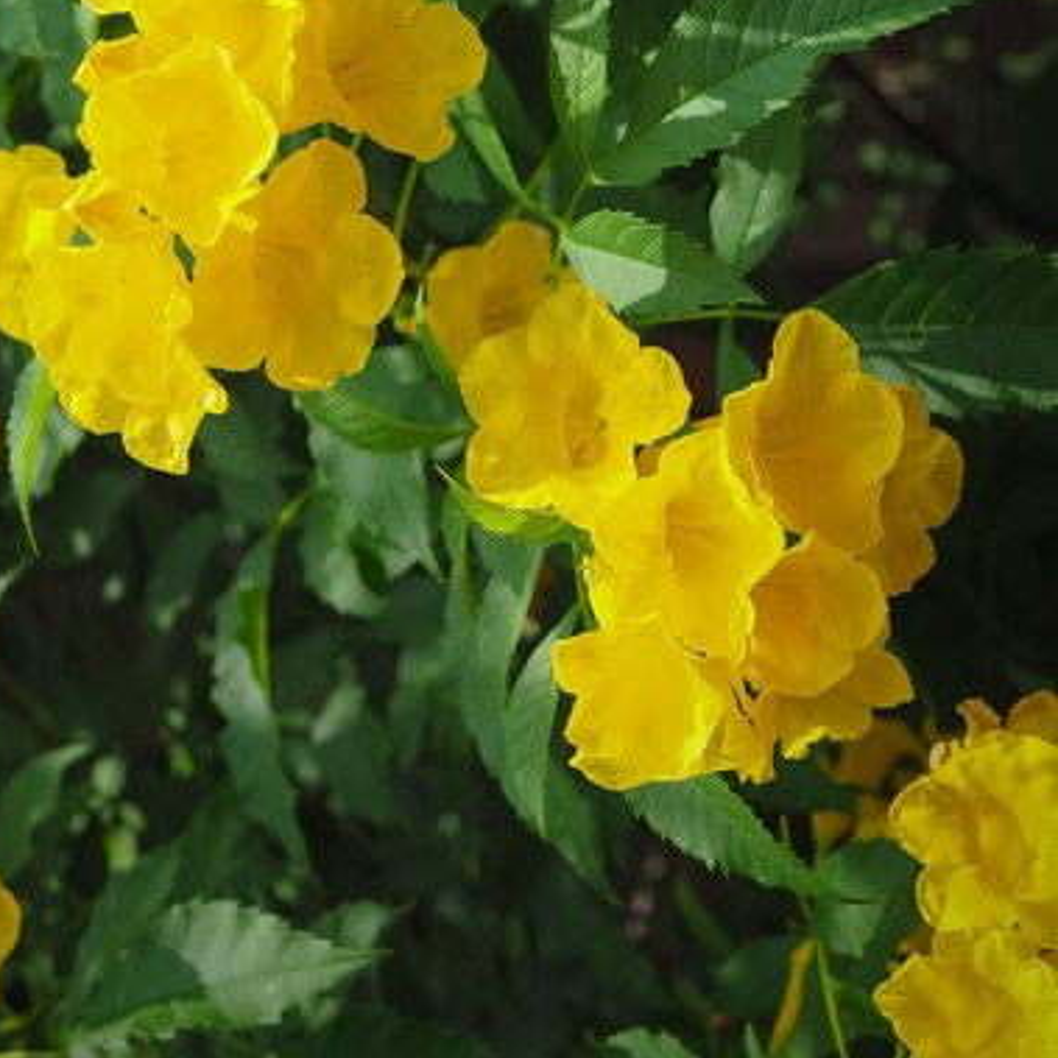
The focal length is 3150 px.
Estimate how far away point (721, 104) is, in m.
0.576
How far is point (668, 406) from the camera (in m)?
0.550
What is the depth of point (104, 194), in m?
0.555
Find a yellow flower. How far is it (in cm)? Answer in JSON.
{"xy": [568, 408], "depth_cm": 56.0}
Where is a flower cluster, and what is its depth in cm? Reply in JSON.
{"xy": [235, 4], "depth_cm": 56.1}
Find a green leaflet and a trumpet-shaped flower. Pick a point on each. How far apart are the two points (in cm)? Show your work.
Green leaflet: pixel (763, 54), depth ≈ 57.3 cm
Trumpet-shaped flower: pixel (297, 274), depth ≈ 57.2 cm
Offset across the image ≈ 9.4 cm
Depth offset = 57.3 - 57.2 = 0.1 cm
Straight-line distance = √(offset across the image² + depth offset²) = √(9.4² + 0.1²) = 9.4 cm
